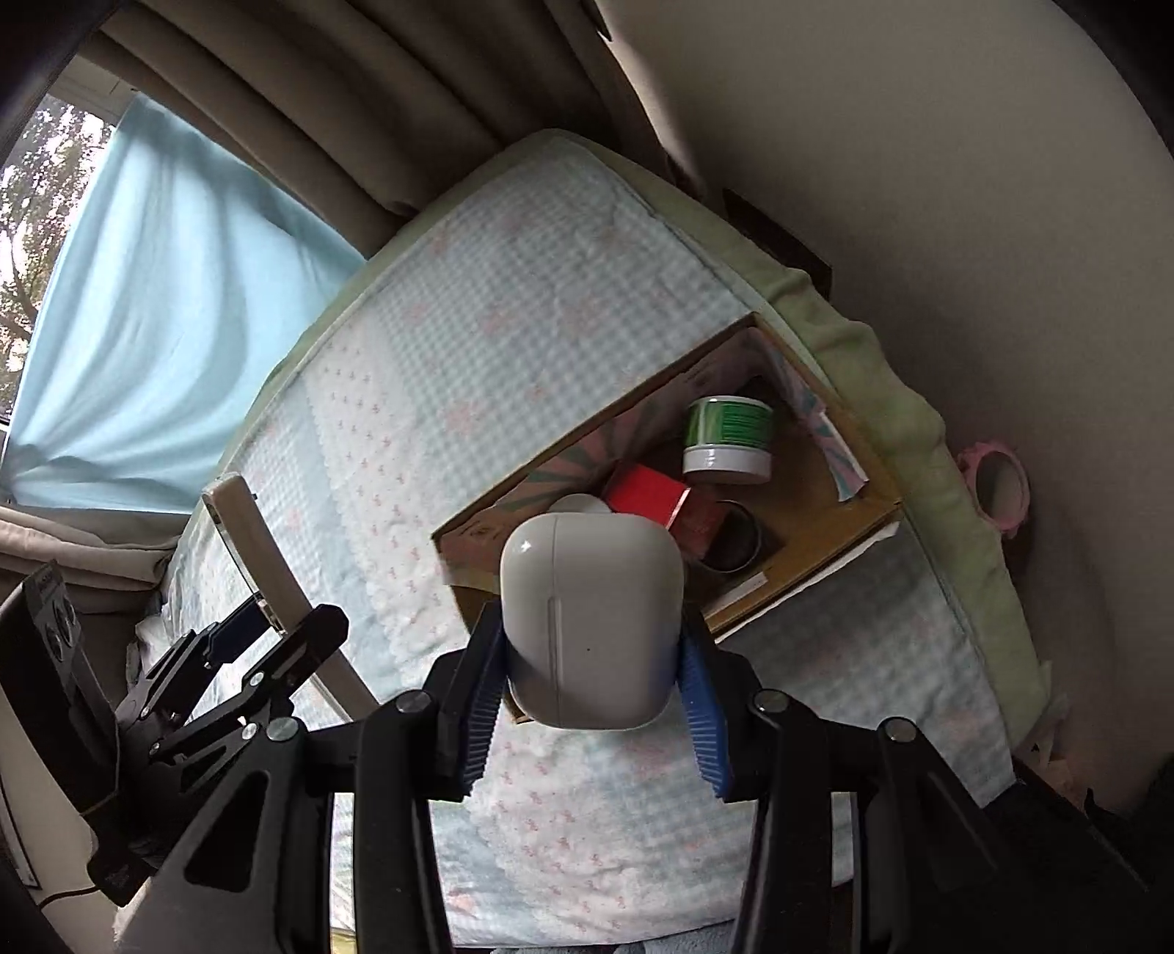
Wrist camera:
Estimate the true distance between the white rounded earbud case at <593, 588> and the box at <829, 494>.
It comes to 29.9 centimetres.
How wide do my fingers need to spread to hold the white rounded earbud case?
I'd put it at 4.1 centimetres.
Nearer to camera: the box at <829, 494>, or the white rounded earbud case?
I'd say the white rounded earbud case.
